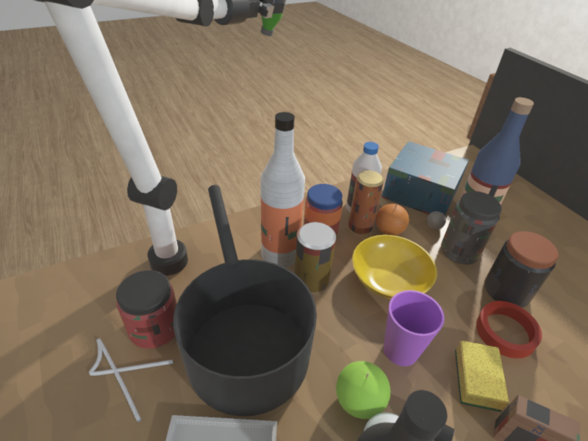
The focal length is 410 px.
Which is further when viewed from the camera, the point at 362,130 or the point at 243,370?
the point at 362,130

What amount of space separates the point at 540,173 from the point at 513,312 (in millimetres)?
459

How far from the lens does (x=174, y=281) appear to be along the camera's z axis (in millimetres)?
763

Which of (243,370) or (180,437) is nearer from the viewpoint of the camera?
(180,437)

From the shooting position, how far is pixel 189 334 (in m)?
0.653

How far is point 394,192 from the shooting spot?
3.125 ft

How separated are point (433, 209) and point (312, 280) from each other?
36.4cm

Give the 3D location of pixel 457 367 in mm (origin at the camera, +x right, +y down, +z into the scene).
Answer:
(259, 232, 655)

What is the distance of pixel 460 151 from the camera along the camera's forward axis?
3.768 ft

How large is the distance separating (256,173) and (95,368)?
1.832 meters

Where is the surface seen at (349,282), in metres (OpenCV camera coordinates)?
(0.105, 0.117, 0.781)

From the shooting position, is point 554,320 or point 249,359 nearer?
point 249,359

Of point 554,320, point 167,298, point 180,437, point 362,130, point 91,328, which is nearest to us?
point 180,437

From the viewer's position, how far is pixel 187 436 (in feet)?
1.844

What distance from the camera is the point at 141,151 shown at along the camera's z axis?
592mm

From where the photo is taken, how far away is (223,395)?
54.8 cm

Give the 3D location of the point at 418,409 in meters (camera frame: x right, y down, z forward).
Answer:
(0.092, 0.139, 0.304)

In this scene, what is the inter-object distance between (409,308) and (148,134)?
93.83 inches

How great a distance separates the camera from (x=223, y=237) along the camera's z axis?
681mm

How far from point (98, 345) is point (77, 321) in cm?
7.1

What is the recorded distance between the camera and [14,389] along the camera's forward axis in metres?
0.602

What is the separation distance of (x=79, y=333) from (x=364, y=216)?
0.555 meters

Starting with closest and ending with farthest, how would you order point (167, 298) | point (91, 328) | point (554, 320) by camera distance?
point (167, 298) < point (91, 328) < point (554, 320)
